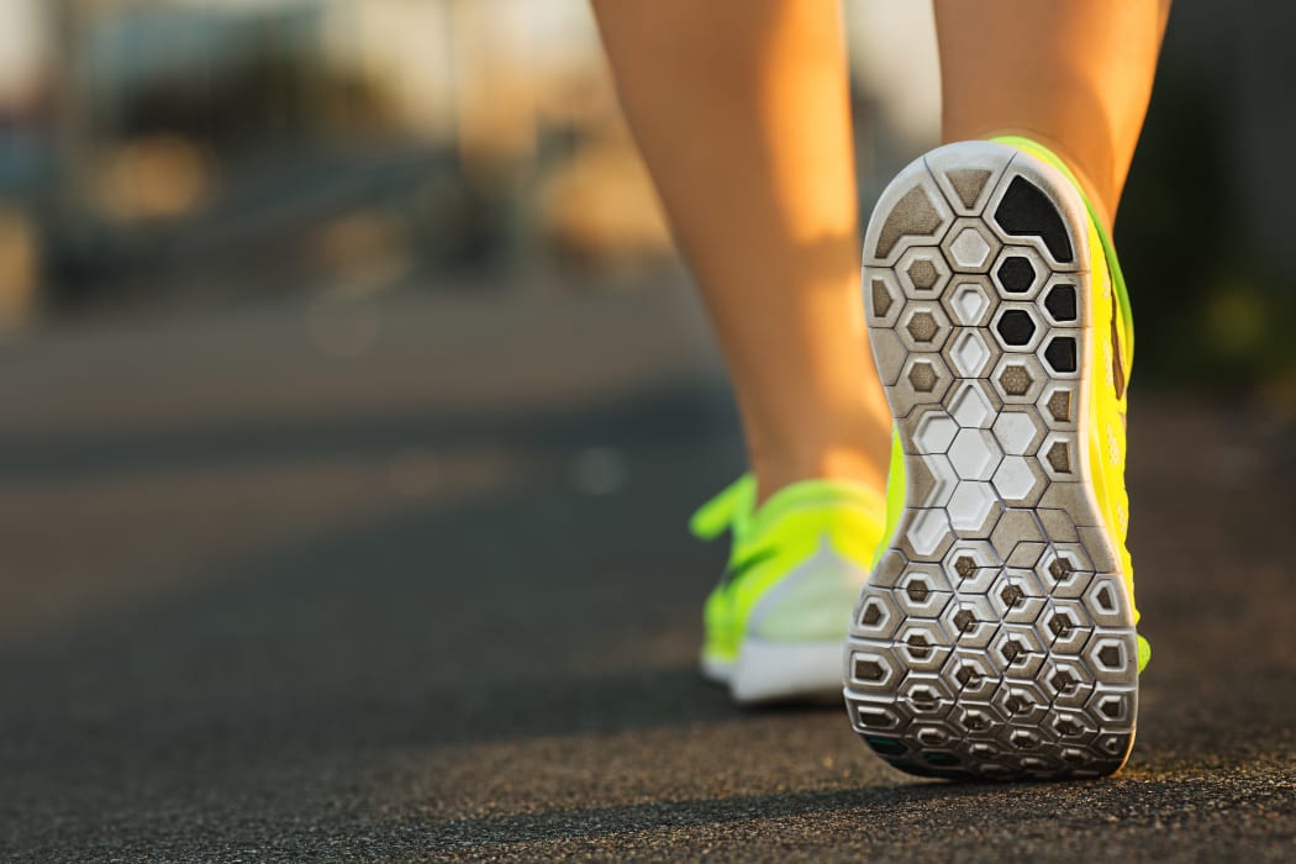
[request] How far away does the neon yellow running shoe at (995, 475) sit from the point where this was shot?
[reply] About 98.2 cm
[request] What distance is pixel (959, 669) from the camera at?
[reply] About 97.7 cm
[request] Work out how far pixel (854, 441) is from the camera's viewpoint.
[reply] About 123.8 cm
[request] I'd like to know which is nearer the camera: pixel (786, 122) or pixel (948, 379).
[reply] Pixel (948, 379)
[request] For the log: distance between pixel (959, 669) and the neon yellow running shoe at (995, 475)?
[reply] About 7.3 cm
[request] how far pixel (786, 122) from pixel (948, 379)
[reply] About 30.3 cm
